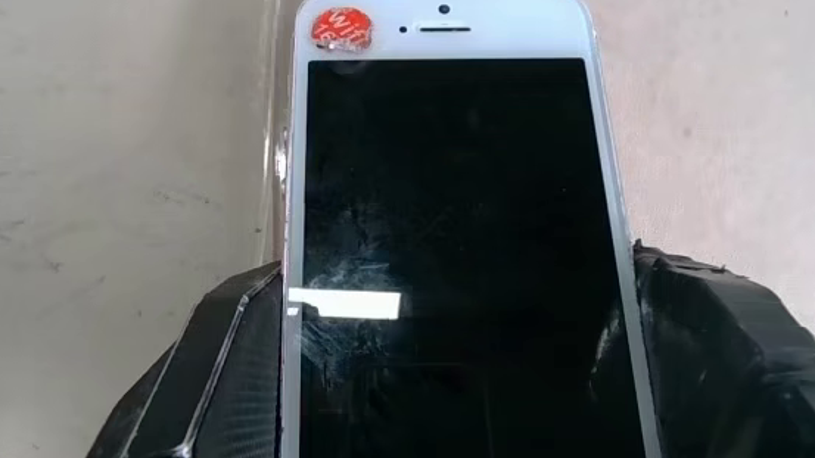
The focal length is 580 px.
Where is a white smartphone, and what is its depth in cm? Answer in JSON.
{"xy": [460, 252], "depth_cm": 9.3}
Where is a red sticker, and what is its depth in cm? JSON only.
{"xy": [342, 28], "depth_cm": 10.4}
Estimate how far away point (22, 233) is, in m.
0.10
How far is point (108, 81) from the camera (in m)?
0.11
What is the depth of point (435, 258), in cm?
9.2
